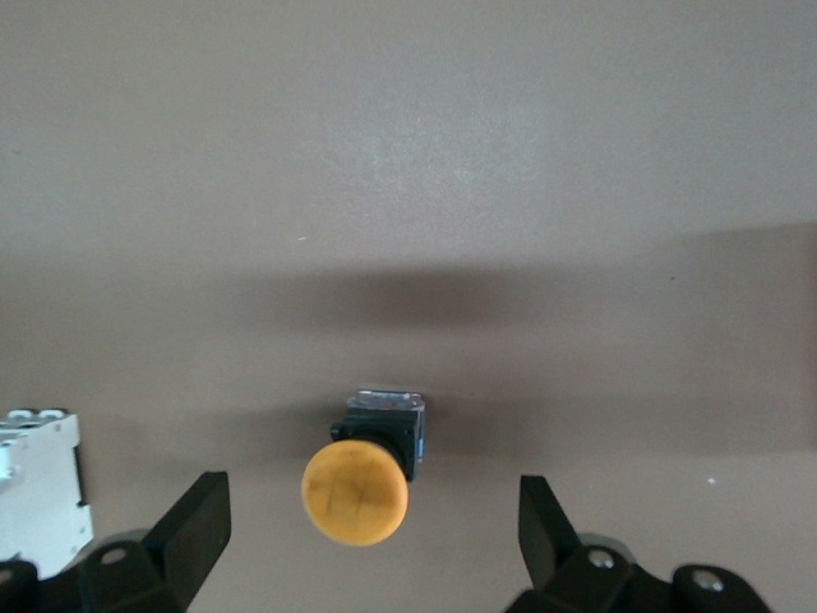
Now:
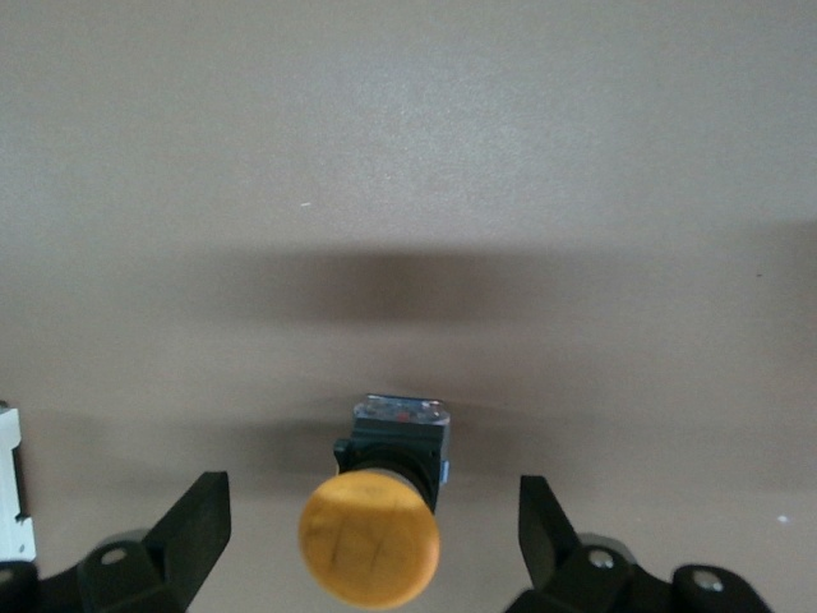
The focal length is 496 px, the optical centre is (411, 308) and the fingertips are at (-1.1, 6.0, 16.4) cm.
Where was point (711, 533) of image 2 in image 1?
[653, 496]
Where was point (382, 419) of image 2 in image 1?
[369, 408]
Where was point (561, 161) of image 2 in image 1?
[503, 194]
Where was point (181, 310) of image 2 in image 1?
[206, 328]
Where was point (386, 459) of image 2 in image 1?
[370, 435]
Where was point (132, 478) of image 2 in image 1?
[171, 468]
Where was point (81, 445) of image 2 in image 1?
[128, 442]
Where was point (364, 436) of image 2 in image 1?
[354, 420]
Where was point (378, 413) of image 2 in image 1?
[367, 403]
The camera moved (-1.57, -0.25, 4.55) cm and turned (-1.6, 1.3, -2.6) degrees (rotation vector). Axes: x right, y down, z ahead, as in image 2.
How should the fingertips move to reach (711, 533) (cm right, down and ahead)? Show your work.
Same point in image 1: (653, 496)
Lens distortion: small
With the camera's turn undone = (653, 496) rotated by (1.6, -1.3, 2.6) degrees = (629, 489)
Parallax in x = 629 − 711 = -82 px
Pixels from centre = 629 − 411 = 218 px
Depth = (focal length × move right − pixels from centre × move ahead) ÷ parallax = (496 × (-1.57) − 218 × 4.55) ÷ (-82) = (-778.72 − 991.9) ÷ (-82) = -1770.62 ÷ (-82) = 21.6 cm
Right of the camera ≈ 13.2 cm
Down from the camera ≈ 9.9 cm
Offset = (right, down, depth) − fingertips = (13.2, 9.9, 21.6) − (-1.1, 6.0, 16.4) = (14.3, 3.9, 5.2) cm
If I closed now, would that point be between the fingertips? no
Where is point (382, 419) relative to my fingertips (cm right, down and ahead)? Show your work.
Same point in image 1: (369, 408)
Lens distortion: small
With the camera's turn undone = (369, 408) rotated by (1.6, -1.3, 2.6) degrees = (354, 392)
Parallax in x = 354 − 382 = -28 px
Pixels from centre = 354 − 411 = -57 px
Depth = (focal length × move right − pixels from centre × move ahead) ÷ parallax = (496 × (-1.57) − (-57) × 4.55) ÷ (-28) = (-778.72 − (-259.35)) ÷ (-28) = -519.37 ÷ (-28) = 18.5 cm
Right of the camera = (x − centre x) × depth ÷ focal length = (382 − 411) × 18.5 ÷ 496 = -1.1 cm
Down from the camera = (y − centre y) × depth ÷ focal length = (419 − 308) × 18.5 ÷ 496 = 4.1 cm
Offset = (right, down, depth) − fingertips = (-1.1, 4.1, 18.5) − (-1.1, 6.0, 16.4) = (0.0, -1.9, 2.1) cm
If I closed now, would that point be between the fingertips? no
